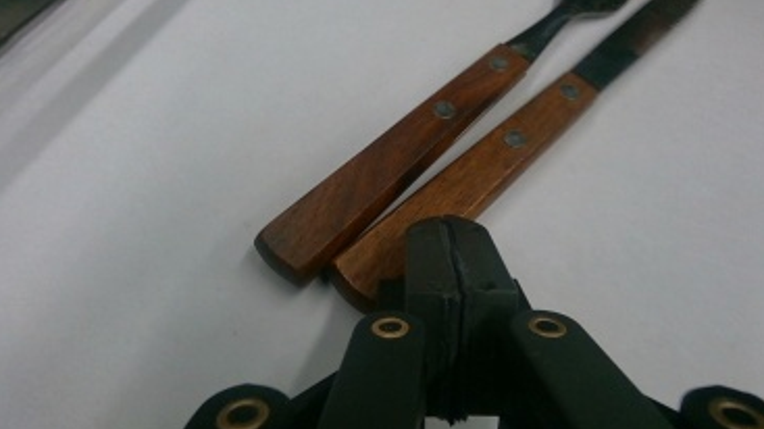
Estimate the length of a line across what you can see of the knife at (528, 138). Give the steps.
Real size ≈ 1.4 cm
Endpoints: (511, 117), (541, 154)
Size in the image = √((541 - 511)² + (154 - 117)²) = 48 px
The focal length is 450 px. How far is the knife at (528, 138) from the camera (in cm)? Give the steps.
Depth = focal length × real size / size in the image = 450 × 1.4 / 48 = 13.1 cm
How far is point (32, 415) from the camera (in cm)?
9.1
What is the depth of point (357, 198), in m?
0.109
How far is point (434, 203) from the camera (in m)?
0.097
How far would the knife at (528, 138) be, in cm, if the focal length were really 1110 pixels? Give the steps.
Depth = focal length × real size / size in the image = 1110 × 1.4 / 48 = 32.4 cm
